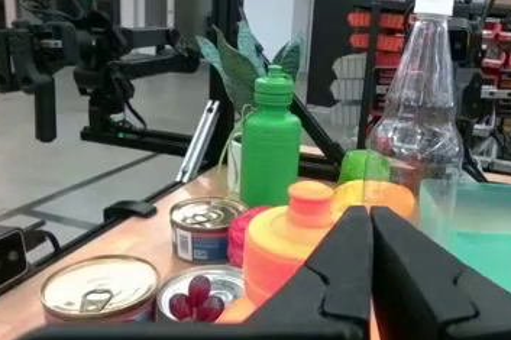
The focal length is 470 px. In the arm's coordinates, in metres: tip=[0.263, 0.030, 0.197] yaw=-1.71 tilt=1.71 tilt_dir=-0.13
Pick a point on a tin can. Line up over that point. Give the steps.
Tin can: at (102, 290)
Going straight down, the gripper lands: below the image
Gap right in the image ≈ -0.164 m
Gap up in the image ≈ 0.225 m
Image right, in the arm's axes = (cos(yaw), sin(yaw)) = (cos(-1.71), sin(-1.71)) = (-0.139, -0.990)
Image up, in the arm's axes = (-sin(yaw), cos(yaw)) = (0.990, -0.139)
Move = gap right × image right + gap up × image up = -0.164 × (-0.139, -0.990) + 0.225 × (0.990, -0.139) = (0.246, 0.131) m
New position = tip + move = (0.263, 0.030) + (0.246, 0.131) = (0.509, 0.161) m
Distance to move = √(0.246² + 0.131²) = 0.279 m
Lined up already (within 0.02 m)? 0.279 ≥ 0.02, so no
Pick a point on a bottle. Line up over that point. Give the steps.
Bottle: at (271, 130)
Going straight down, the gripper lands: below the image
Gap right in the image ≈ -0.061 m
Gap up in the image ≈ 0.435 m
Image right, in the arm's axes = (cos(yaw), sin(yaw)) = (cos(-1.71), sin(-1.71)) = (-0.139, -0.990)
Image up, in the arm's axes = (-sin(yaw), cos(yaw)) = (0.990, -0.139)
Move = gap right × image right + gap up × image up = -0.061 × (-0.139, -0.990) + 0.435 × (0.990, -0.139) = (0.439, 0.000) m
New position = tip + move = (0.263, 0.030) + (0.439, 0.000) = (0.702, 0.030) m
Distance to move = √(0.439² + 0.000²) = 0.439 m
Lined up already (within 0.02 m)? 0.439 ≥ 0.02, so no
